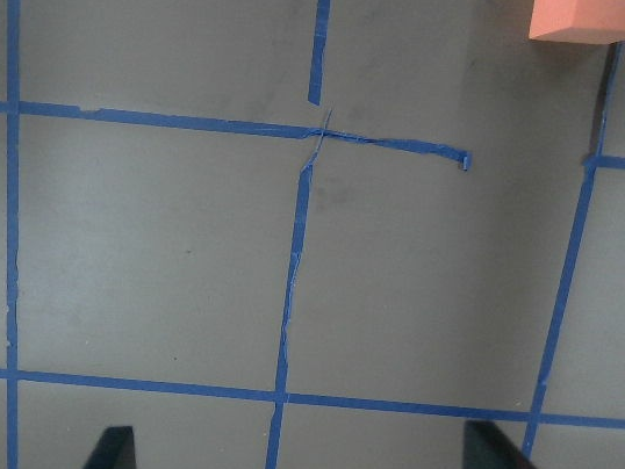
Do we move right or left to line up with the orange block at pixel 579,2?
Right
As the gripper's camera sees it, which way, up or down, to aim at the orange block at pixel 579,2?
Up
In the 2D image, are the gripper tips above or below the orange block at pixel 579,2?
Below
